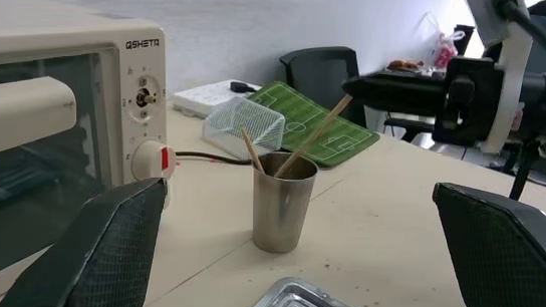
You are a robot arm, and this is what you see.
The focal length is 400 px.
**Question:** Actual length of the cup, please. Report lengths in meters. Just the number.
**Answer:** 0.081

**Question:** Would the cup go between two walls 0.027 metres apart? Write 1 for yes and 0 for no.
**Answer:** 0

